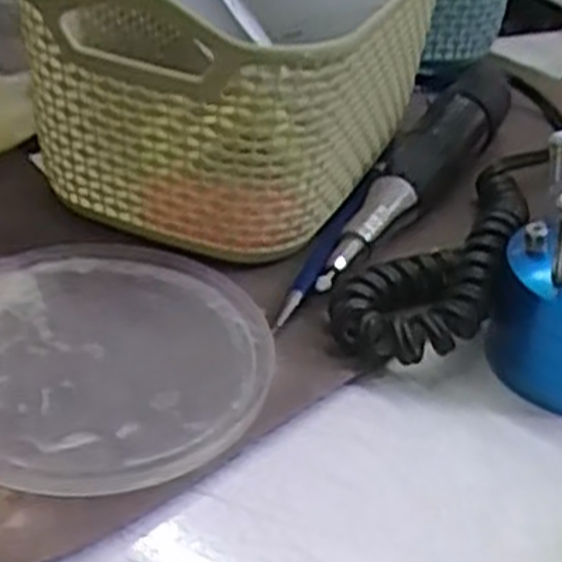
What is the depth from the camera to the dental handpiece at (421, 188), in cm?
38.1
